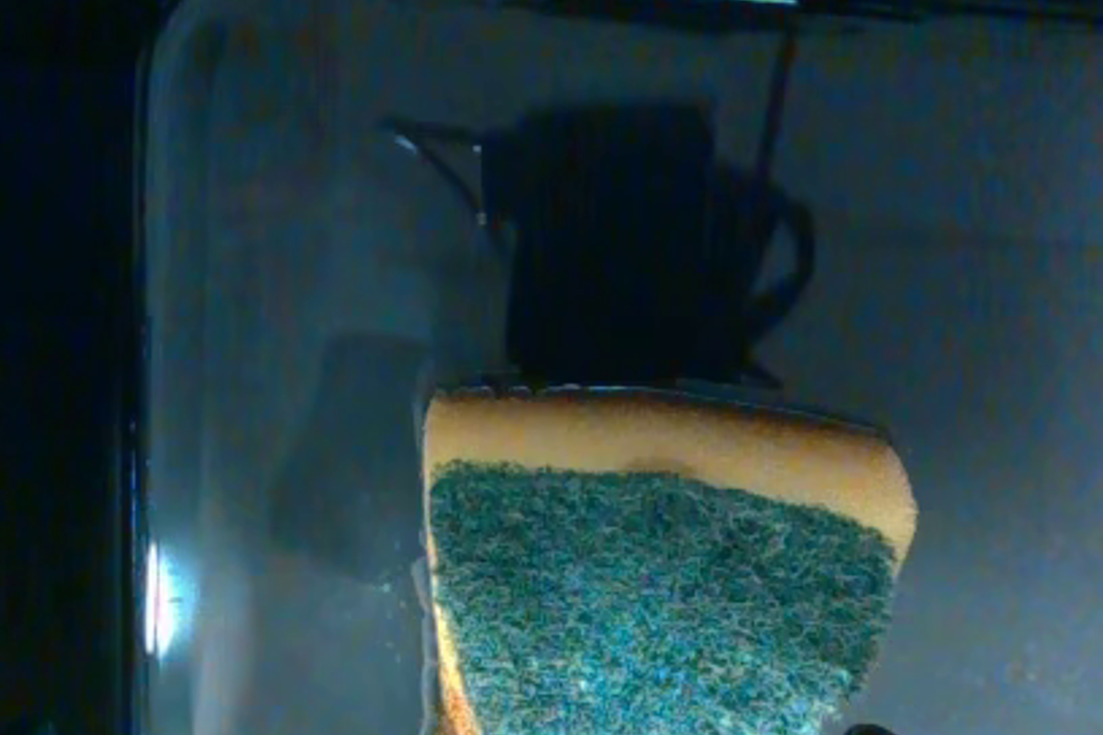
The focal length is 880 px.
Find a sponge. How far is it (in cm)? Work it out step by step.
Position in the image: (669, 533)
Edge pixels: (437, 661), (856, 686)
Apparent size = sqrt((856 - 437)**2 + (686 - 661)**2) = 420 px
True size ~ 4.6 cm
Distance = focal length * true size / apparent size = 880 * 4.6 / 420 = 9.6 cm
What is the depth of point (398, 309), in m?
0.118
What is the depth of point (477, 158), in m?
0.111
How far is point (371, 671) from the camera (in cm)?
13.5
